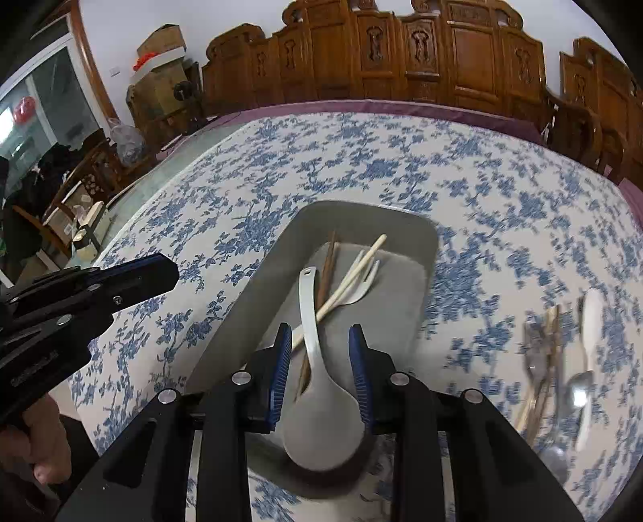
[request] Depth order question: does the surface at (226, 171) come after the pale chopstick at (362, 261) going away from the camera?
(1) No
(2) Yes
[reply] 2
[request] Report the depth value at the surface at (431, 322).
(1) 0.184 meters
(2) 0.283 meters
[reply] 1
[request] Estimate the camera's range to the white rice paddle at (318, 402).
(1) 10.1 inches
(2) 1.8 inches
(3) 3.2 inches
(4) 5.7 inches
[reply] 4
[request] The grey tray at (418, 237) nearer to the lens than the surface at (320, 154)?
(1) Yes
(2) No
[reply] 1
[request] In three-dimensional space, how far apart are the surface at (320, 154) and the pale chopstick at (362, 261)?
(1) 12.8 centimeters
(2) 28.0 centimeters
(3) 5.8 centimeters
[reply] 2
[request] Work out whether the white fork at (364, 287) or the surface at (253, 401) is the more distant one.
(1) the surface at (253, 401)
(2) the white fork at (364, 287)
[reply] 2
